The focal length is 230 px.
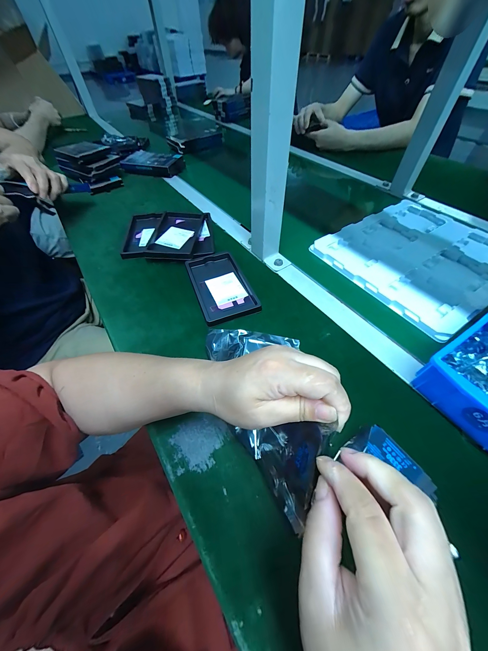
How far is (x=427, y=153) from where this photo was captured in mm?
555

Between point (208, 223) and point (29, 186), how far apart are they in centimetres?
33.8

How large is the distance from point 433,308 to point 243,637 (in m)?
0.458

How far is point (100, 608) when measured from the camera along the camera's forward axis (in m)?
0.172

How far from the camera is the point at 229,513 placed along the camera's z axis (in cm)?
22.3

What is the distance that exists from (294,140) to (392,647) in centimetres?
122.1

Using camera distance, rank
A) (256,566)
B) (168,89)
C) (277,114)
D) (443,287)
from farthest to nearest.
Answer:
(168,89) > (443,287) > (277,114) > (256,566)

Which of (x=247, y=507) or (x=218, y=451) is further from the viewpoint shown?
(x=218, y=451)

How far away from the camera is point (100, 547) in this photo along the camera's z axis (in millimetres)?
186

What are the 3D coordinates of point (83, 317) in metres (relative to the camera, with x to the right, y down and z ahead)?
(-0.497, -0.024, 0.717)

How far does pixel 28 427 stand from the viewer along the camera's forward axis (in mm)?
214

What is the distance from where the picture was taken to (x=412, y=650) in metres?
0.088

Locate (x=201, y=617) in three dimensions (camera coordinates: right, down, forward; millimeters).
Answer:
(-41, 283, 225)

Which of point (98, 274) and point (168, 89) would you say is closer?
point (98, 274)

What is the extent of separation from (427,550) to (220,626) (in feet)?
0.904

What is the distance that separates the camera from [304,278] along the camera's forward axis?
0.426 m

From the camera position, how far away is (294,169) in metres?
0.851

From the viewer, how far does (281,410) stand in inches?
6.45

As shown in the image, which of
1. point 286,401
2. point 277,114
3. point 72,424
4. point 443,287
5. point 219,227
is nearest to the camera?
point 286,401

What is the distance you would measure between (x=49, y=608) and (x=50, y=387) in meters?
0.172

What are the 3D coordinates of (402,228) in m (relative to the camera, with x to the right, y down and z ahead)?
(0.348, -0.211, 0.508)

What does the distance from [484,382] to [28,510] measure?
472 mm

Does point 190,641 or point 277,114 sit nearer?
point 190,641
